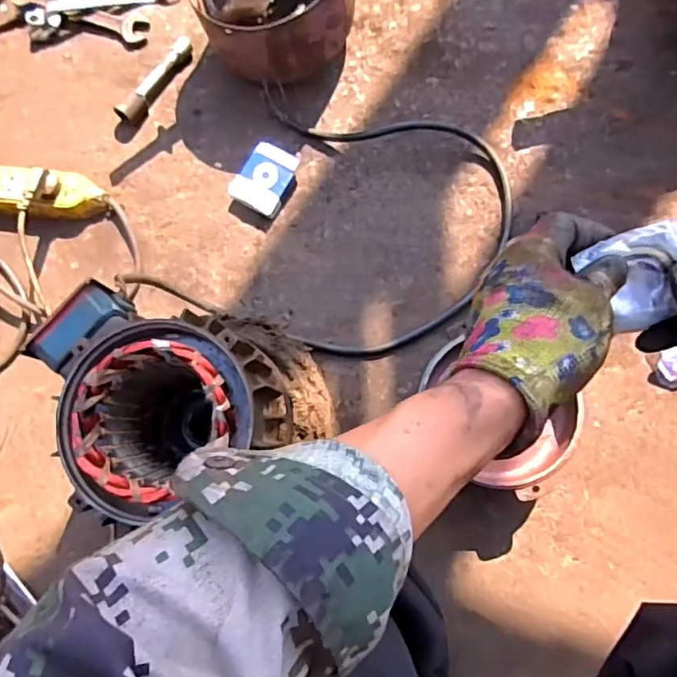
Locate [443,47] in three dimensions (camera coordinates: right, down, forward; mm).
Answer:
(143, -396, 790)

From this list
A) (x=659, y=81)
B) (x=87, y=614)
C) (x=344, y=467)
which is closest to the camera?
(x=87, y=614)

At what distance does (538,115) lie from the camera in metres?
0.76

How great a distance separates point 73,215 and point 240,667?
70.2 cm

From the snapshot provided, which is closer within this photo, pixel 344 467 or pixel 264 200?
pixel 344 467

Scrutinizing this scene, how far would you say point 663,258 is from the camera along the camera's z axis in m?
0.35

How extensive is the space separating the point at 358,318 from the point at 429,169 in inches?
8.70

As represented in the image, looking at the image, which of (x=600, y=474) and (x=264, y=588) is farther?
(x=600, y=474)

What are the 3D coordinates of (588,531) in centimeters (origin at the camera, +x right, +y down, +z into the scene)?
(29.2, 22.6, 63.5)

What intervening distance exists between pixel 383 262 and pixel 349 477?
51.3 cm

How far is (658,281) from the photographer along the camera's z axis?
35.3 centimetres

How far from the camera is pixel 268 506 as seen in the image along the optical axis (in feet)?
0.74

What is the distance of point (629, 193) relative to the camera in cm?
71.6

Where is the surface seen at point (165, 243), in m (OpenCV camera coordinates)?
(-0.236, -0.127, 0.760)

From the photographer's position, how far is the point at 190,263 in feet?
2.47

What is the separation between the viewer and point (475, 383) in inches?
10.88

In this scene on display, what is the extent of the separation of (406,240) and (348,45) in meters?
0.30

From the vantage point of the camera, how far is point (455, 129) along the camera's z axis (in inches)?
29.80

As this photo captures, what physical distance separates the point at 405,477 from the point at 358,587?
5.6cm

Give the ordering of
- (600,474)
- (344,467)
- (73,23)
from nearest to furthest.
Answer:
(344,467), (600,474), (73,23)

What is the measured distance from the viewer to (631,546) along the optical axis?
0.63 meters

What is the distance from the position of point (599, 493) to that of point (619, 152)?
1.410ft

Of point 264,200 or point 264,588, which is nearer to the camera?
point 264,588
